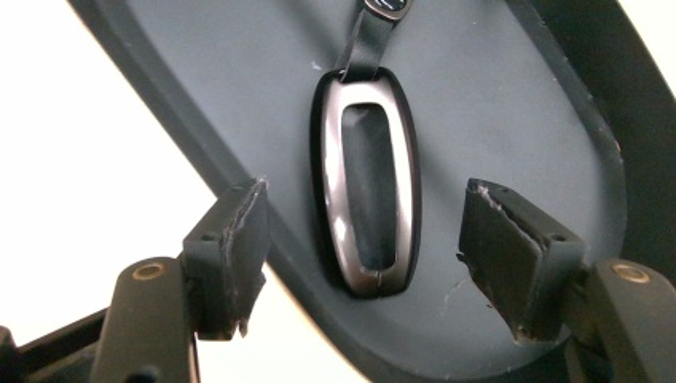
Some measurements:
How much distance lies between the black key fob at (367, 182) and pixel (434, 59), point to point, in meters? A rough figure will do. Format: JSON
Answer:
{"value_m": 0.06}
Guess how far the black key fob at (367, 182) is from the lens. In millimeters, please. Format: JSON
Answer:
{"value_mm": 138}
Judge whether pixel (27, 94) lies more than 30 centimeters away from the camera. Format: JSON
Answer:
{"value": false}
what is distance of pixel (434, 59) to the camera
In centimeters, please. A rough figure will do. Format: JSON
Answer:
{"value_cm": 15}
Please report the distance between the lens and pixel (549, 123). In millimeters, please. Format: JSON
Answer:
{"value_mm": 155}
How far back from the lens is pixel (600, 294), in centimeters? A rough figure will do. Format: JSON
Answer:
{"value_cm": 6}
